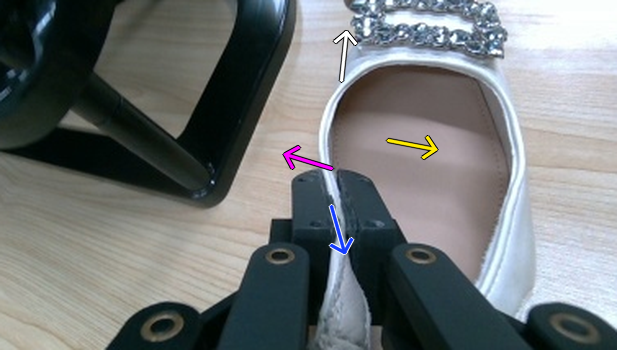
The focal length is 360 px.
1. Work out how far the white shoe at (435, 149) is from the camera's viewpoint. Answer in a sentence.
In this image, the depth of the white shoe at (435, 149) is roughly 6.3 in.
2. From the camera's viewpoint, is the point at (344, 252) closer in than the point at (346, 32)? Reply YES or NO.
YES
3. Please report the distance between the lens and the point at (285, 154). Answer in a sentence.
The picture puts the point at (285, 154) at a depth of 7.6 in.
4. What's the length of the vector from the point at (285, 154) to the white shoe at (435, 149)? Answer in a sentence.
A string stretched from the point at (285, 154) to the white shoe at (435, 149) would measure 3.0 in.
